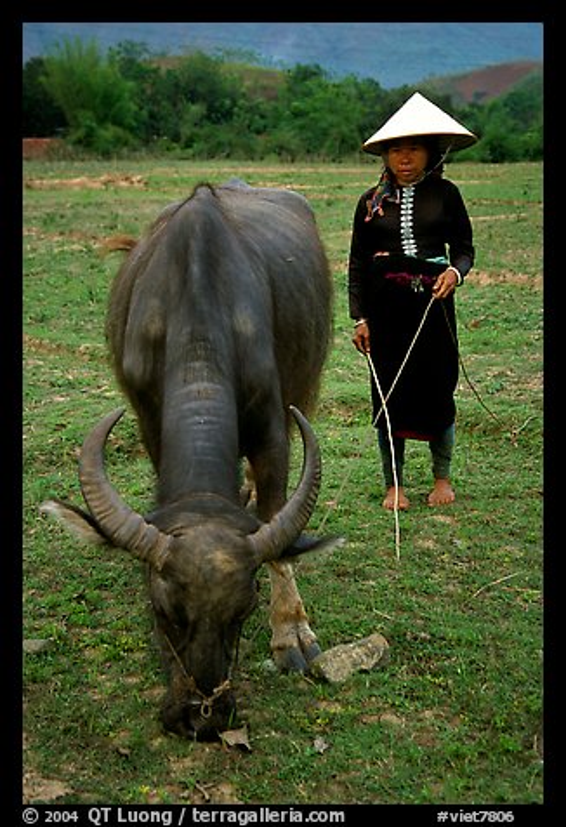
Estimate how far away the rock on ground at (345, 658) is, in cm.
437.5
